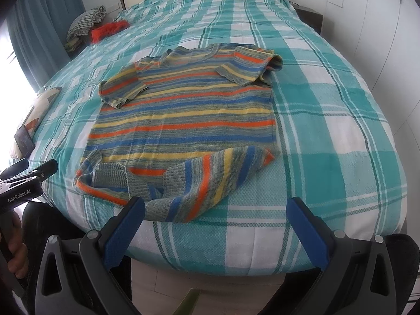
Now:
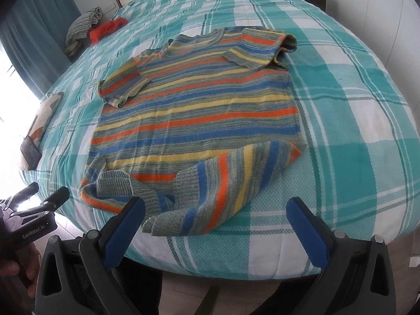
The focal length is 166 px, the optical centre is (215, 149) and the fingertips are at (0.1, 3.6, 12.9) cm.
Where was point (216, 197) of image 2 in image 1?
[199, 188]
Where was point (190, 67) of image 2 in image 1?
[184, 78]
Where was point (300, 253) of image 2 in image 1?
[272, 246]
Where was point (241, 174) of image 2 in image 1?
[220, 171]
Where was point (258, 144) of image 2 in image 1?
[237, 148]
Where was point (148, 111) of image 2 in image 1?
[145, 114]
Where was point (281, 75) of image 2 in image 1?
[265, 92]
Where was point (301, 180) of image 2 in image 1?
[274, 181]
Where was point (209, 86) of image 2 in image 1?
[200, 97]
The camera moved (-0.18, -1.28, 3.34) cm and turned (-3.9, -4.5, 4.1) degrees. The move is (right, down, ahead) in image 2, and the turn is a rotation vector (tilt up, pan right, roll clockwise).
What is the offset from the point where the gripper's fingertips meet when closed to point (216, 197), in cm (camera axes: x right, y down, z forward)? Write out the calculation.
Same point in image 1: (199, 188)
Lens distortion: small
Corrected for the turn = (199, 188) rotated by (3.9, 4.5, -4.1) degrees = (215, 177)
Parallax in y = 177 − 197 = -20 px
Pixels from centre = 177 − 149 = 28 px
Depth = (focal length × move down − pixels from centre × move ahead) ÷ parallax = (166 × (-1.28) − 28 × 3.34) ÷ (-20) = (-212.48 − 93.52) ÷ (-20) = -306 ÷ (-20) = 15.3 cm
Right of the camera = (x − centre x) × depth ÷ focal length = (216 − 215) × 15.3 ÷ 166 = 0.1 cm
Down from the camera = (y − centre y) × depth ÷ focal length = (197 − 149) × 15.3 ÷ 166 = 4.4 cm
From the fingertips = (right, down, depth) − fingertips = (0.1, 4.4, 15.3) − (0.1, 3.6, 12.9) = (0.0, 0.8, 2.4) cm
Between the fingers? no
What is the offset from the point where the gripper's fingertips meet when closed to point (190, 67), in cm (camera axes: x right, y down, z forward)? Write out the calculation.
Same point in image 1: (184, 78)
Lens distortion: too large to triangulate
Depth by eye ≈ 30.0 cm
Right of the camera ≈ -5.0 cm
Down from the camera ≈ -16.3 cm
From the fingertips = (right, down, depth) − fingertips = (-5.0, -16.3, 30.0) − (0.1, 3.6, 12.9) = (-5.1, -19.9, 17.1) cm
Between the fingers? no
